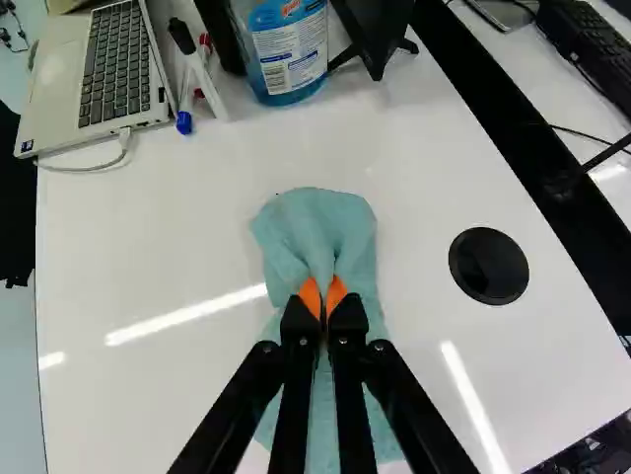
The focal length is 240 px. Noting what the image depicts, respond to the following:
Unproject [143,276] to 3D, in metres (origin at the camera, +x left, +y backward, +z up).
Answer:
(0.206, -0.266, -0.034)

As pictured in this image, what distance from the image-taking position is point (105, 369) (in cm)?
23.6

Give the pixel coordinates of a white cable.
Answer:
[100,166]

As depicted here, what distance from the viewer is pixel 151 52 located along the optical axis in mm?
354

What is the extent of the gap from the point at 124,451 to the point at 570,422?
16.93 inches

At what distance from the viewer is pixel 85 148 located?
0.318 metres

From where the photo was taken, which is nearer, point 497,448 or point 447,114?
point 497,448

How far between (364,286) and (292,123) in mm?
256

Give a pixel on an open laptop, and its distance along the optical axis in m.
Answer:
(113, 64), 0.348 m

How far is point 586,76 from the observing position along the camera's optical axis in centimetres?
34.6

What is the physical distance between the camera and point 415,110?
33.6 cm

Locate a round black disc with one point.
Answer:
(488, 265)

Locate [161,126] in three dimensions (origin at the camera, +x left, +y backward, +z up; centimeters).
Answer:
(23.1, -32.9, 16.8)

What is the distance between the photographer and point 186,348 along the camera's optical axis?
0.242m

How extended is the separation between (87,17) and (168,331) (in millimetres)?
572

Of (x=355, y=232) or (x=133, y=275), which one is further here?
(x=133, y=275)

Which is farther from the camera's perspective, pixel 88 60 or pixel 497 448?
pixel 88 60

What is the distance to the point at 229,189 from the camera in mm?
299

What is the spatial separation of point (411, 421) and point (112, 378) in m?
0.295

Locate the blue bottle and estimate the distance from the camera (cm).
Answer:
(288, 59), 27.9 cm

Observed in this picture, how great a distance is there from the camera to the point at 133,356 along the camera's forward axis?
9.44 inches
